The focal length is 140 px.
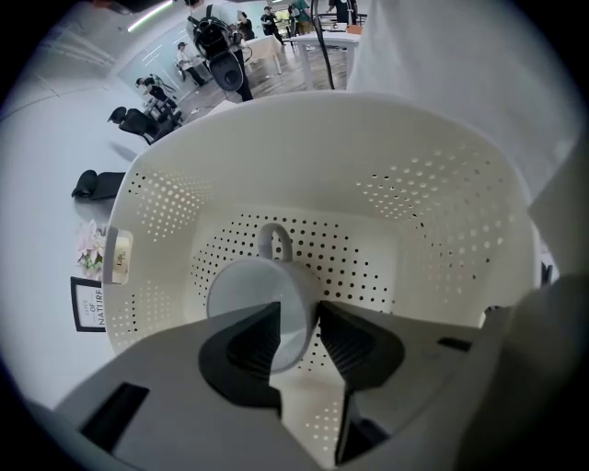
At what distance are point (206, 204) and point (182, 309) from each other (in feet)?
0.66

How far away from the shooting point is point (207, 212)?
0.710 feet

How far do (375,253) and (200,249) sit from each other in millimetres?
270

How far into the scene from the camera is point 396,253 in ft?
0.52

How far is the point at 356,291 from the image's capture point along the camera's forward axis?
0.16 metres

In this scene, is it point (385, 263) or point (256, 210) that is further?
point (256, 210)

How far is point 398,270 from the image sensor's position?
0.15 metres

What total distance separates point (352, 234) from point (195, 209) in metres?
0.25

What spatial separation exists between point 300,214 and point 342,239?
0.213 ft

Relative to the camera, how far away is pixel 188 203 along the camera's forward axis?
190 millimetres

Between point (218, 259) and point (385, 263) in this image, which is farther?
point (218, 259)

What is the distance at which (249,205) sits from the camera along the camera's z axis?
0.646 feet

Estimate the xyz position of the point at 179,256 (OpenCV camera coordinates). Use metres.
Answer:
(-0.197, 0.034, 0.192)

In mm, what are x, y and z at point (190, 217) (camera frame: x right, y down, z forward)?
(-179, -31, 201)

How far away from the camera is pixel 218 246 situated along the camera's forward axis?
0.20 meters

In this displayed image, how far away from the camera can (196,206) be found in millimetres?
204

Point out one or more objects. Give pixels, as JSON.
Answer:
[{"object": "small label", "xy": [118, 257]}, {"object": "basket", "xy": [441, 184]}, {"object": "grey cup", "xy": [262, 293]}]
